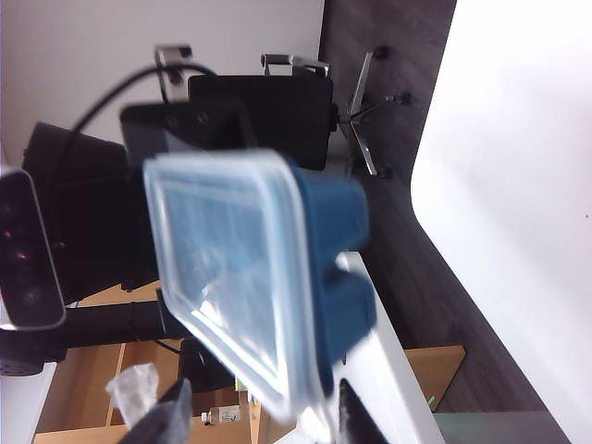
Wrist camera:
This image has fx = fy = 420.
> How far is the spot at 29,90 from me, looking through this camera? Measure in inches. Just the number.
111.2
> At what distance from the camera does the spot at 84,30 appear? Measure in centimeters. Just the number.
266.9
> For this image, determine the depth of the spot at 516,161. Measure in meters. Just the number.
0.330
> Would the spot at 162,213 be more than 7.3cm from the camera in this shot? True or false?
True
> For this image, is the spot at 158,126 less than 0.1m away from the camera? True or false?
False
